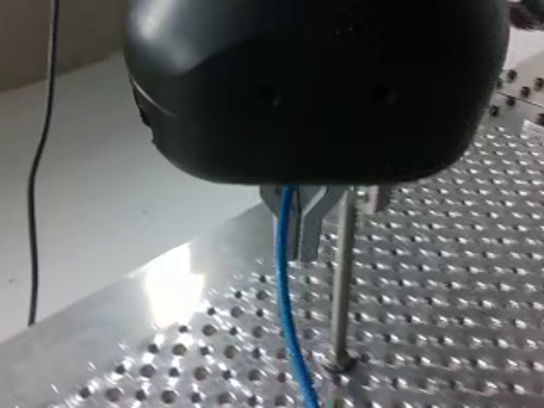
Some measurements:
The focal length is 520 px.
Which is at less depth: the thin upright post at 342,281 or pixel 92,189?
That would be the thin upright post at 342,281.
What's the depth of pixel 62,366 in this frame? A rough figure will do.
27cm or so.
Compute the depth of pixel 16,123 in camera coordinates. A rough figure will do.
It's roughly 205cm from the lens.
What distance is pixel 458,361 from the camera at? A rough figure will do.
Close to 27cm.
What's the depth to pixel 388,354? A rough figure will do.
Around 27cm.
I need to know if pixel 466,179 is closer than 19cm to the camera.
nope
